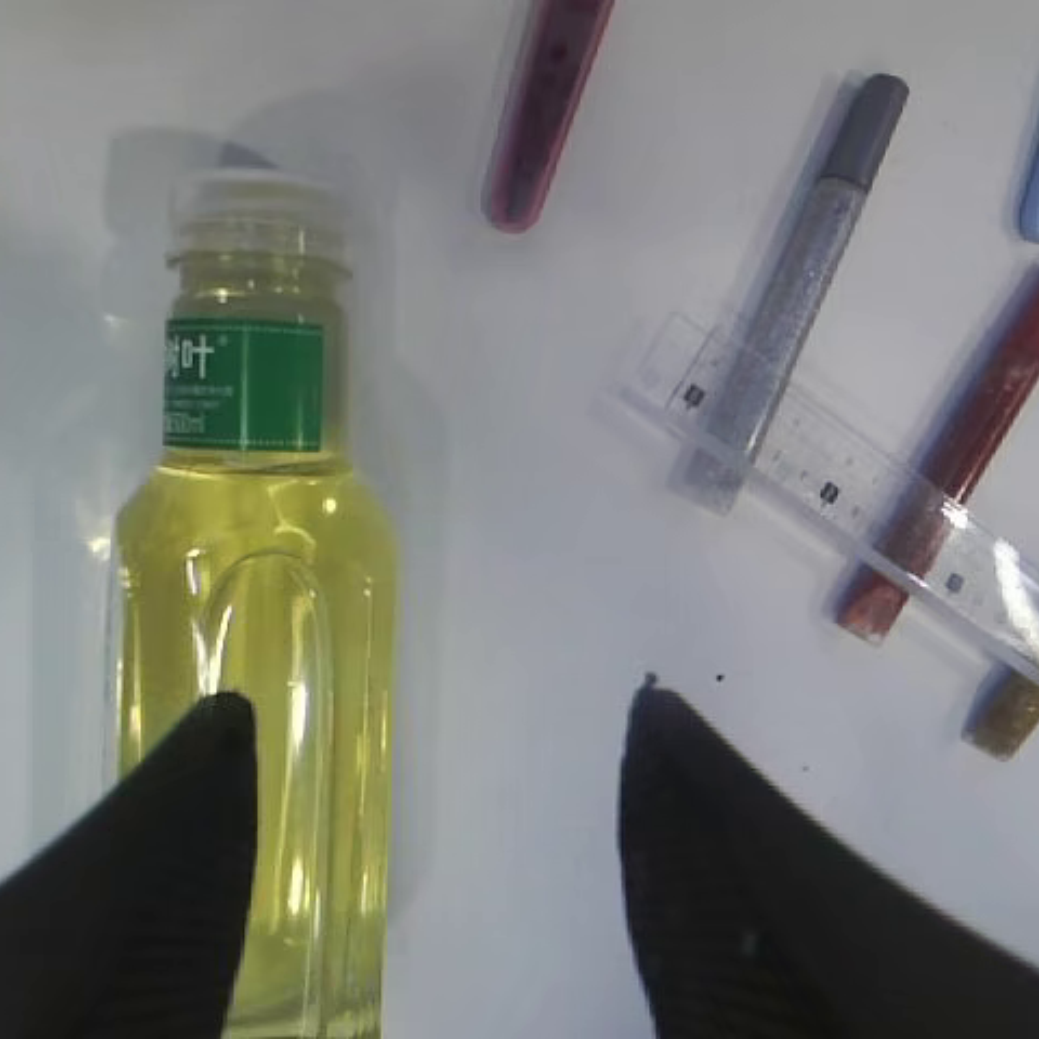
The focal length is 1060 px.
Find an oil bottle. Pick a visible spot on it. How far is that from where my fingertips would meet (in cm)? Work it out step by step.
Where the fingertips would meet: at (441, 765), depth ≈ 12.0 cm
Oil bottle: at (252, 652), depth ≈ 23.2 cm
Forward = object depth - fingertip depth = 23.2 - 12.0 = 11.2 cm
Right of the fingertips ≈ -3.9 cm
Down from the fingertips ≈ 0.5 cm
Straight-line distance = √(forward² + right² + down²) = √(11.2² + (-3.9)² + 0.5²) = 11.9 cm
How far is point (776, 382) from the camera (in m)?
0.296
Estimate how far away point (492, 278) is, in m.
0.282
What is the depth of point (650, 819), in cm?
10.7
